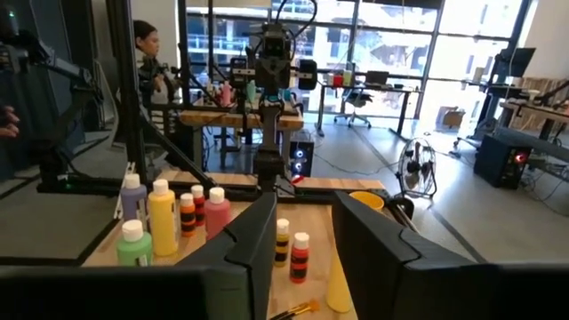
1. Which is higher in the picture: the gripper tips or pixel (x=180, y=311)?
The gripper tips are higher in the picture.
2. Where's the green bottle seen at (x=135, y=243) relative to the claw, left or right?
left
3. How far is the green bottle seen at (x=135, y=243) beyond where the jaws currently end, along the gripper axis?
10.1 in more.
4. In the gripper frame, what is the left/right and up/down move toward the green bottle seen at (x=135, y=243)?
The gripper should go 9.0 in to the left and 8.4 in down.
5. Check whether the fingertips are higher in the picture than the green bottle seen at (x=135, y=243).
Yes.
